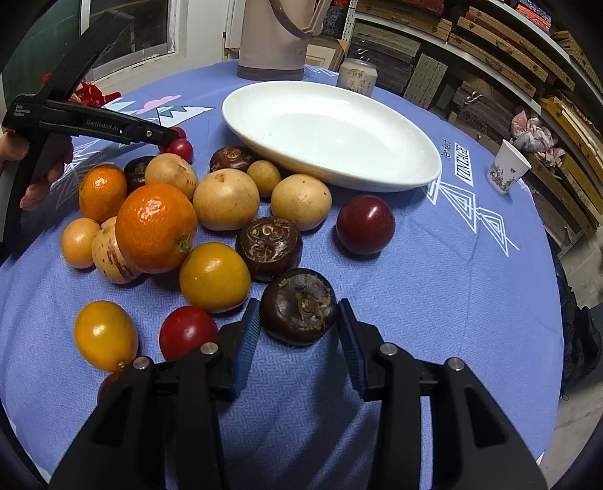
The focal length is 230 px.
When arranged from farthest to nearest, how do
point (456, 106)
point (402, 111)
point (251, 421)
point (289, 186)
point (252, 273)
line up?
point (456, 106), point (402, 111), point (289, 186), point (252, 273), point (251, 421)

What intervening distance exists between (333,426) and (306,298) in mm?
72

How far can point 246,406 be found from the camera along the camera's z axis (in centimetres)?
9.5

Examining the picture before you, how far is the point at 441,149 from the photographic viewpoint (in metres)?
0.320

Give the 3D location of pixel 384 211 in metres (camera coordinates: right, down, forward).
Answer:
(0.056, -0.024, 0.140)

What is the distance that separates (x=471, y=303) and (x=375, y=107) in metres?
0.299

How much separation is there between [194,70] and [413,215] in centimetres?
60.2

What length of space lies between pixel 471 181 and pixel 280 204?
1.034 ft

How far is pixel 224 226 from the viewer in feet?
0.465

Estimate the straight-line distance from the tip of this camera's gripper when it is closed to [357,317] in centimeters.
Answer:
3.6

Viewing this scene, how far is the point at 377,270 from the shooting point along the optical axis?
0.155 metres

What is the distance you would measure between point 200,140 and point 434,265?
0.262 meters

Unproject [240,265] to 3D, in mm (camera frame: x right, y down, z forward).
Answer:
(-28, 9, 111)

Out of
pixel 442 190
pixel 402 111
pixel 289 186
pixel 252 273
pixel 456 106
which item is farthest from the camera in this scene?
pixel 456 106

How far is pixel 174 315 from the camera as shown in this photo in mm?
92

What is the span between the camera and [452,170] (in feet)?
0.917

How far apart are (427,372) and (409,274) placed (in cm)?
10.2

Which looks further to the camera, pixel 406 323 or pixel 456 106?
pixel 456 106

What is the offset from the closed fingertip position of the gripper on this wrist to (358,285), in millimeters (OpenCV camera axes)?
(38, -12, 18)

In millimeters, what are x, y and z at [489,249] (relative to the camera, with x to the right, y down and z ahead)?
(210, 1, 190)

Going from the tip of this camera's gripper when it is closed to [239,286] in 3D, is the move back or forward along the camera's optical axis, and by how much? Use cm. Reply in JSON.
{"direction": "back", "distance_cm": 2.1}

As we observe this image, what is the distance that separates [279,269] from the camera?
5.00 inches

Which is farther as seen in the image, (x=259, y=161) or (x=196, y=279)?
(x=259, y=161)

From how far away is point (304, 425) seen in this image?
9.2cm

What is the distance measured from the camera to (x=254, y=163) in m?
0.166

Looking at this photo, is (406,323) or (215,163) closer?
(406,323)

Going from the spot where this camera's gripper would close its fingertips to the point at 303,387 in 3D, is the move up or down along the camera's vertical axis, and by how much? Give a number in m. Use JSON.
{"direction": "down", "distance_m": 0.036}
